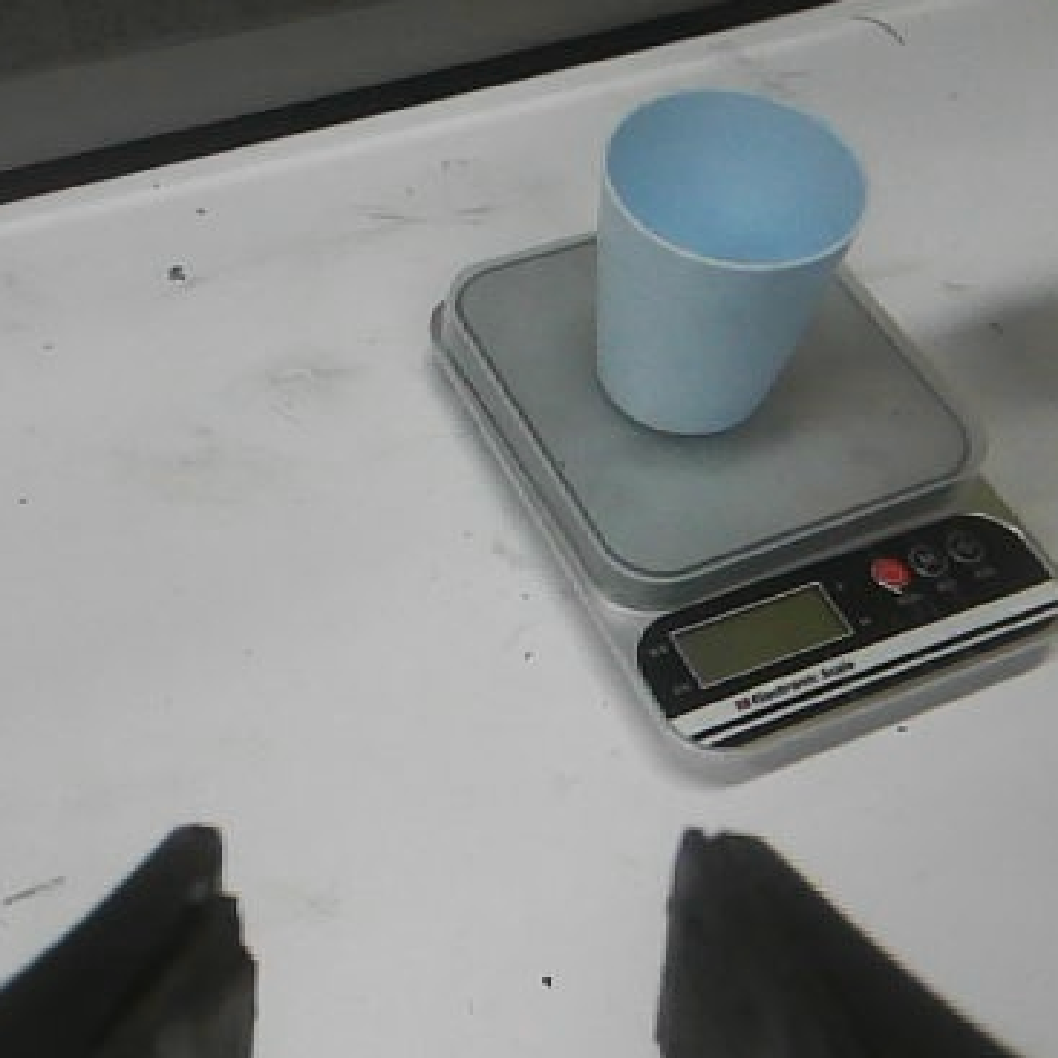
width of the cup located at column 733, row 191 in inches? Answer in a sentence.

My estimate is 2.6 in.

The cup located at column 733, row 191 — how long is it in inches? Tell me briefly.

3.9 in, roughly.

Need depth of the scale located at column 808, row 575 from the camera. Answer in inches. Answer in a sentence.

It's about 17.4 in away.

